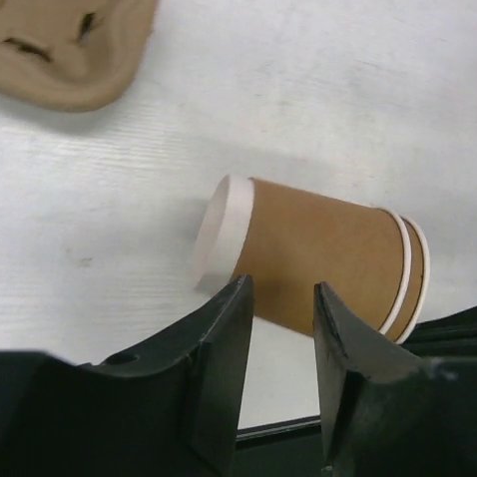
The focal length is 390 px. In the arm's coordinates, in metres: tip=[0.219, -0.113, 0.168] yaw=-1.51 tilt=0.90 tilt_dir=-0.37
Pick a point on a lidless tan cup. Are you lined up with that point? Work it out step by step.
Lidless tan cup: pixel (291, 238)
Where the gripper would land if lowered straight down: (250, 273)
Offset right in the picture ≈ 0.018 m
Offset up in the picture ≈ 0.016 m
Picture right, in the arm's axes = (cos(yaw), sin(yaw)) = (cos(-1.51), sin(-1.51)) = (0.061, -0.998)
Picture up, in the arm's axes = (-sin(yaw), cos(yaw)) = (0.998, 0.061)
Move = offset right × picture right + offset up × picture up = 0.018 × (0.061, -0.998) + 0.016 × (0.998, 0.061) = (0.017, -0.017) m
Goal = tip + move = (0.219, -0.113) + (0.017, -0.017) = (0.236, -0.130) m
Length of the move = √(0.017² + (-0.017)²) = 0.024 m
Lined up (within 0.02 m)? 0.024 ≥ 0.02, so no
